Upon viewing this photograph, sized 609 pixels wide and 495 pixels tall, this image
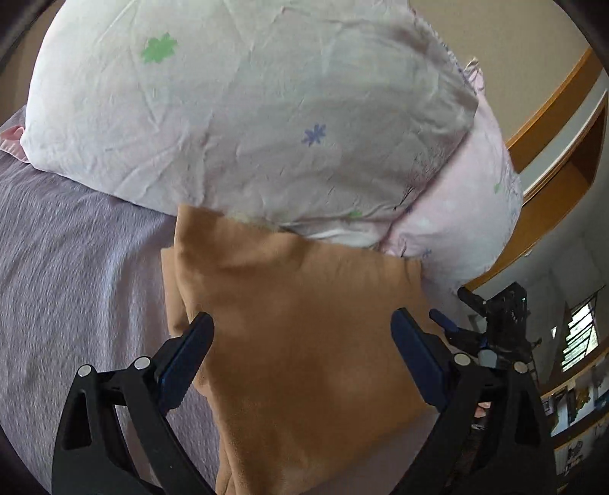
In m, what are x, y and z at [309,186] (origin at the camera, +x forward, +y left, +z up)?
(0.208, -0.006, 0.055)

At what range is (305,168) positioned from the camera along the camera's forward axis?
19.1 centimetres

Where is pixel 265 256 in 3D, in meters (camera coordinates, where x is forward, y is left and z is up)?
(0.223, 0.036, -0.009)

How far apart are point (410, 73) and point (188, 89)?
7.53 inches

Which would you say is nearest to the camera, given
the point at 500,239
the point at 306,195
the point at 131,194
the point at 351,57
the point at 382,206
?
the point at 351,57

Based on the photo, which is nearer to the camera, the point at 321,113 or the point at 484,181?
the point at 321,113

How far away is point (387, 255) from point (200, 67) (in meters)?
0.365

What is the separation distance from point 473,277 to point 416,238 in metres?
0.344

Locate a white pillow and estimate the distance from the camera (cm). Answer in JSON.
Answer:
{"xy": [247, 107], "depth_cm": 13.6}

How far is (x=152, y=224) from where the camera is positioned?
0.578ft

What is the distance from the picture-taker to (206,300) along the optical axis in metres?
0.164

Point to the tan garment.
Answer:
(304,343)

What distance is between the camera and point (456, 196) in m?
0.335

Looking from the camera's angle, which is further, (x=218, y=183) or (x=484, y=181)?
(x=484, y=181)

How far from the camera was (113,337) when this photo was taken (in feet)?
0.366

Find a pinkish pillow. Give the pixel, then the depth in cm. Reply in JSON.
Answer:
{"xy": [457, 221], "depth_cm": 35.8}

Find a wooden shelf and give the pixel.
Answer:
(552, 159)

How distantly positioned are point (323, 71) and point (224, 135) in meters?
0.086

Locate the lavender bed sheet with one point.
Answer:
(75, 285)

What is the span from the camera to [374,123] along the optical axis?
182 millimetres

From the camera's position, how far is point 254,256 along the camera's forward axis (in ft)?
0.707

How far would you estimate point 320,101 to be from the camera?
0.151 m
